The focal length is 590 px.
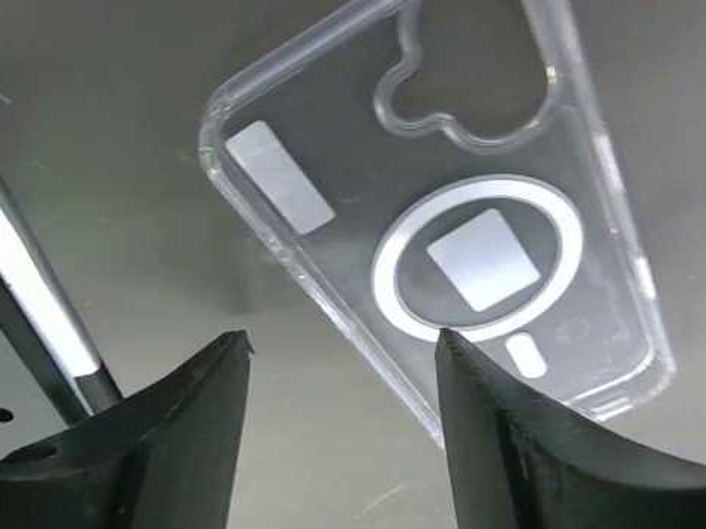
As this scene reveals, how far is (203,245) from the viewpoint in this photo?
0.465 ft

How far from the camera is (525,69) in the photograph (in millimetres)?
125

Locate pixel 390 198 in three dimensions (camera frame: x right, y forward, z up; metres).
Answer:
(0.009, 0.141, 0.016)

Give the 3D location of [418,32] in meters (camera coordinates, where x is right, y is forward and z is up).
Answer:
(0.013, 0.117, 0.046)

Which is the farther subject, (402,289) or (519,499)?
(402,289)

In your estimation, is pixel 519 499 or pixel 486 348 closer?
pixel 519 499

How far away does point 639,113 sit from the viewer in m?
0.135

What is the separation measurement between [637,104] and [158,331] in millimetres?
131

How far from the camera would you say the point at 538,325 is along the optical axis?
0.570 ft

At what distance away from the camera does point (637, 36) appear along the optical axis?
0.124m

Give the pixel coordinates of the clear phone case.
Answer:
(447, 191)

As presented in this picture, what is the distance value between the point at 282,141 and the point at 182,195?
2.7 centimetres

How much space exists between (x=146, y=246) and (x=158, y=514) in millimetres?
77

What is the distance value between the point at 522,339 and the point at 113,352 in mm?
118

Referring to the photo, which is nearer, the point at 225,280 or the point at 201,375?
the point at 201,375

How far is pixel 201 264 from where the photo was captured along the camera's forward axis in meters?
0.145

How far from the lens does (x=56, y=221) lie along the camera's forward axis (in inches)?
5.21

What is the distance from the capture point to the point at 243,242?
0.469ft
